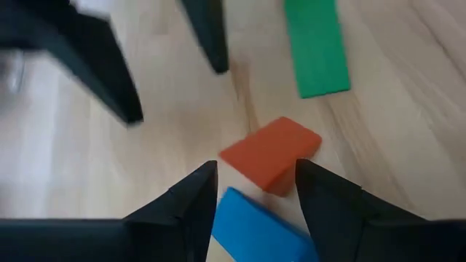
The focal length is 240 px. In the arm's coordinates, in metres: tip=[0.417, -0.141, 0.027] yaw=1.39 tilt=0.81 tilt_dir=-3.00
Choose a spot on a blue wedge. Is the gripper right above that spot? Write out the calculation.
Blue wedge: at (254, 229)
Spot straight below the gripper: (259, 177)
Offset right in the image ≈ -0.006 m
Offset up in the image ≈ -0.023 m
Image right, in the arm's axes = (cos(yaw), sin(yaw)) = (cos(1.39), sin(1.39)) = (0.180, 0.984)
Image up, in the arm's axes = (-sin(yaw), cos(yaw)) = (-0.984, 0.180)
Move = offset right × image right + offset up × image up = -0.006 × (0.180, 0.984) + (-0.023) × (-0.984, 0.180) = (0.022, -0.010) m
Target = tip + move = (0.417, -0.141) + (0.022, -0.010) = (0.439, -0.151) m
Length of the move = √(0.022² + (-0.010)²) = 0.024 m
Lined up (within 0.02 m)? 0.024 ≥ 0.02, so no
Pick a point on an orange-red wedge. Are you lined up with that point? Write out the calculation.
Orange-red wedge: at (273, 154)
Spot straight below the gripper: (259, 177)
Offset right in the image ≈ 0.007 m
Offset up in the image ≈ 0.013 m
Image right, in the arm's axes = (cos(yaw), sin(yaw)) = (cos(1.39), sin(1.39)) = (0.180, 0.984)
Image up, in the arm's axes = (-sin(yaw), cos(yaw)) = (-0.984, 0.180)
Move = offset right × image right + offset up × image up = 0.007 × (0.180, 0.984) + 0.013 × (-0.984, 0.180) = (-0.012, 0.009) m
Target = tip + move = (0.417, -0.141) + (-0.012, 0.009) = (0.405, -0.132) m
Length of the move = √((-0.012)² + 0.009²) = 0.015 m
Lined up (within 0.02 m)? 0.015 < 0.02, so yes
